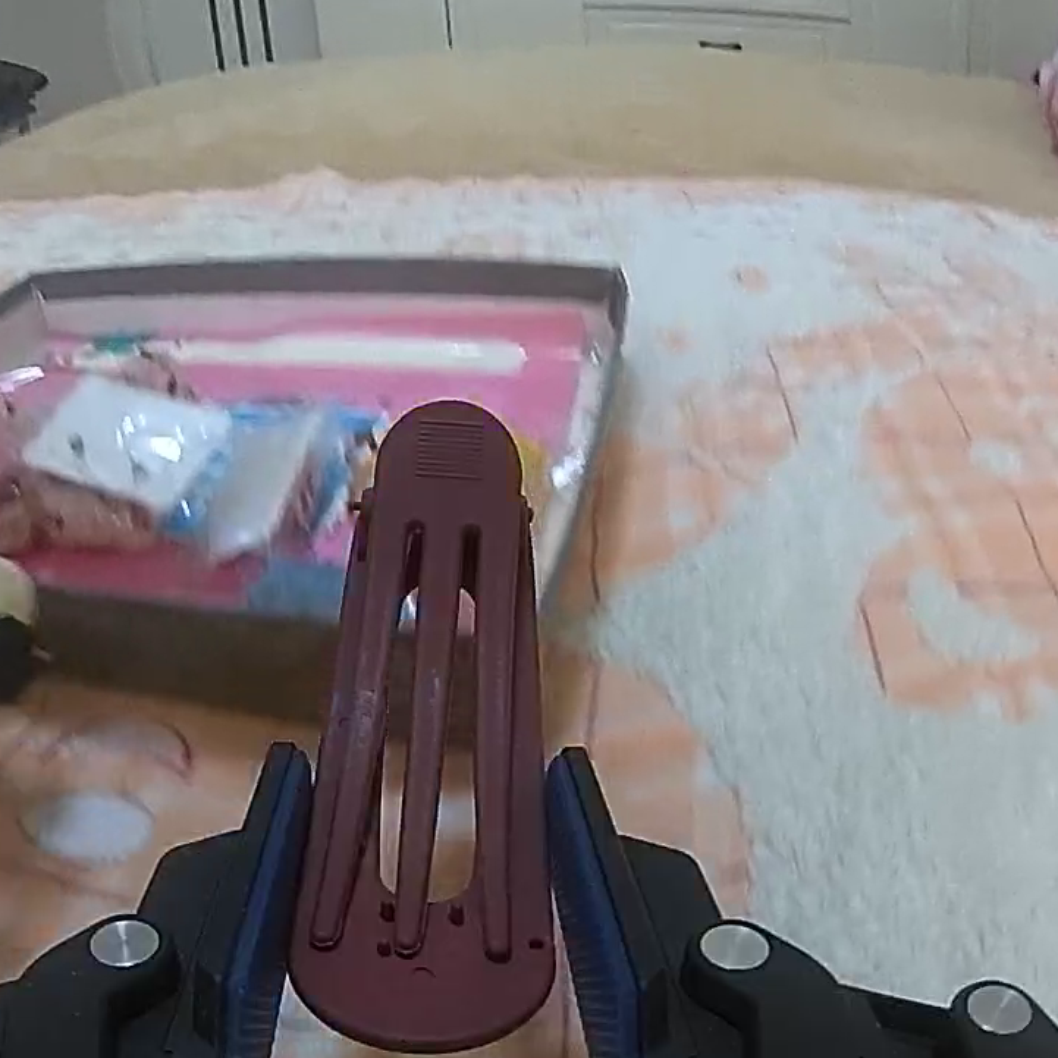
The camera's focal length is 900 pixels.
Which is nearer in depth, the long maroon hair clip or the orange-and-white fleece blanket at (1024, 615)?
The closer one is the long maroon hair clip.
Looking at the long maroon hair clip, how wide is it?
About 2.8 centimetres, judging by the image.
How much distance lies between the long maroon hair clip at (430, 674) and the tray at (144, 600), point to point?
10.7 centimetres or so.
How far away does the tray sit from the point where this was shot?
Depth: 20.5 centimetres.
